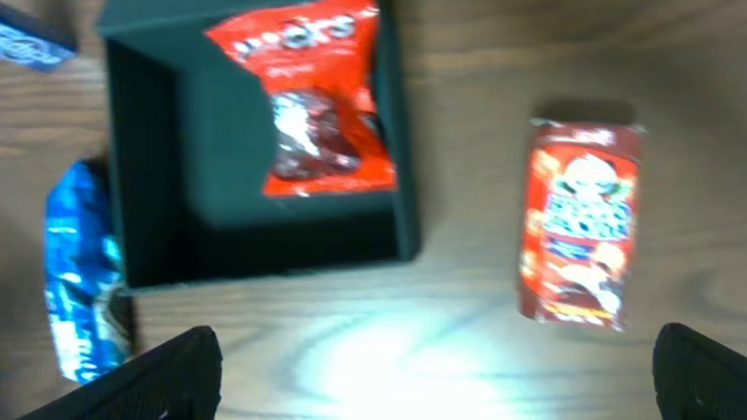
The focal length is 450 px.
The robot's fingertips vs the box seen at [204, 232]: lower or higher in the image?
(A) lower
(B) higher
A
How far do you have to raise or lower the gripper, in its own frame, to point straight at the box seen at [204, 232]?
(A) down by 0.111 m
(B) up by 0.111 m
A
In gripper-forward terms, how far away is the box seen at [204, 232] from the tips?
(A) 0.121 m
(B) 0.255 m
B
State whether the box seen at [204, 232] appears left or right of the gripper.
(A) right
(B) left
B
